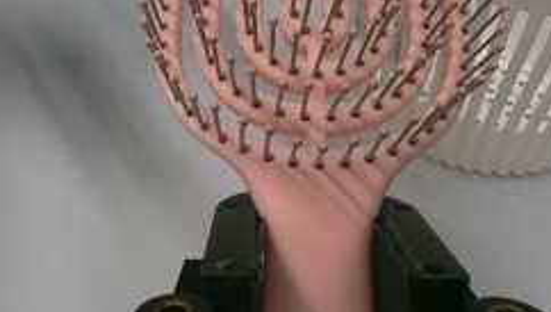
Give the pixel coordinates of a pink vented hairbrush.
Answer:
[315, 60]

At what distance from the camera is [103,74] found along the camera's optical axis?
27.8cm

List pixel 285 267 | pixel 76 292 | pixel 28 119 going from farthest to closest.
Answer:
pixel 28 119 > pixel 76 292 > pixel 285 267

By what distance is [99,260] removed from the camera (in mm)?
197

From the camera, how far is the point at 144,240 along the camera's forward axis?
0.203 m

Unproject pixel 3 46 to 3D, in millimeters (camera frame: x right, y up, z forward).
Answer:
(-164, 66, 300)

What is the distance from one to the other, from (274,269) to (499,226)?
157 millimetres

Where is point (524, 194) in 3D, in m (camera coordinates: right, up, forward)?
(0.107, -0.017, 0.214)

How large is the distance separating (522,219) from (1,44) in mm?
300

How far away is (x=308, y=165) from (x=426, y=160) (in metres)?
0.162

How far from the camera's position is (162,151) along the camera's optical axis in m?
0.237

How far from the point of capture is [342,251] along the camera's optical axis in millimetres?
78

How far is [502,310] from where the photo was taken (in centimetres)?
6.8

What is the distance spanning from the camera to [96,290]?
0.188 meters

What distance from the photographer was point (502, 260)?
0.192 meters

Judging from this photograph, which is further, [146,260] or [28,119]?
[28,119]

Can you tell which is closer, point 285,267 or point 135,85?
point 285,267
